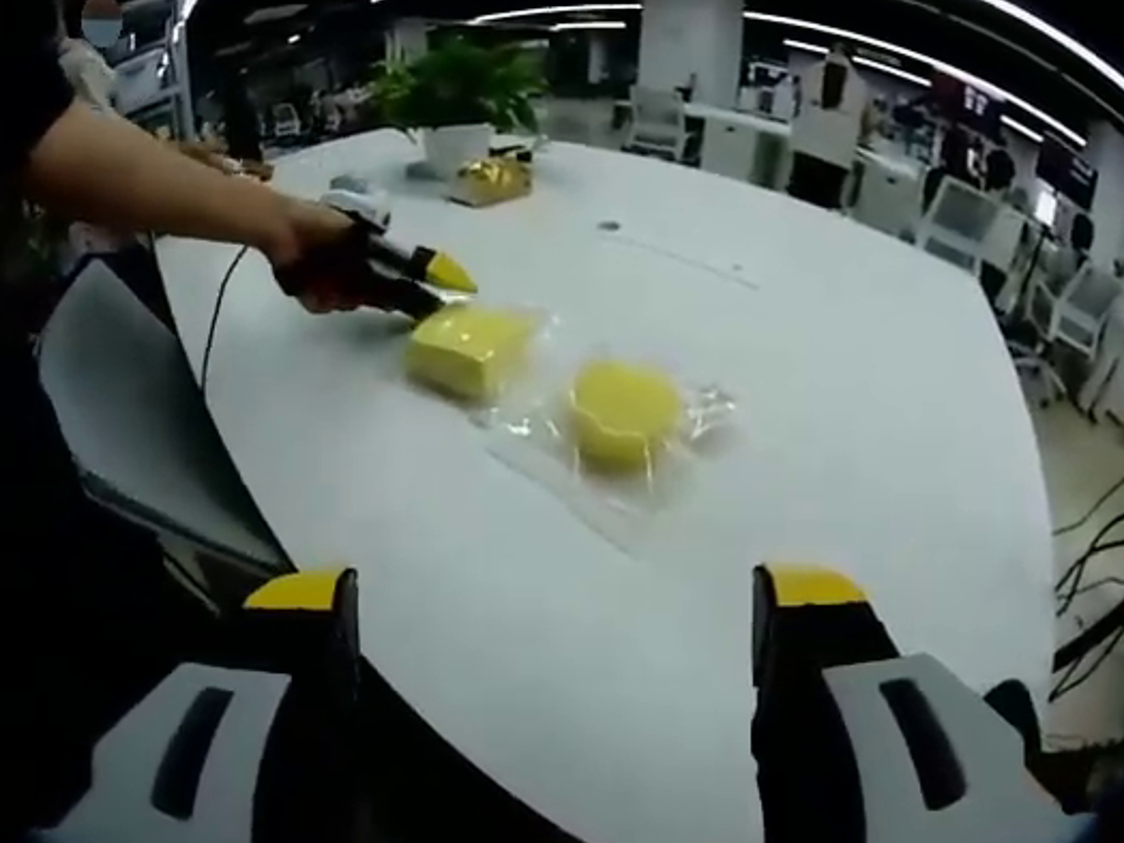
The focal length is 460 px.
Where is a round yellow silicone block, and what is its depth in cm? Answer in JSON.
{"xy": [623, 404], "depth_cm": 30.7}
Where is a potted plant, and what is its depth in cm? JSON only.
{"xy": [460, 93], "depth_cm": 75.3}
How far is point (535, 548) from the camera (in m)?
0.26
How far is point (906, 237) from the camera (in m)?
1.99
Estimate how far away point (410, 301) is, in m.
0.41
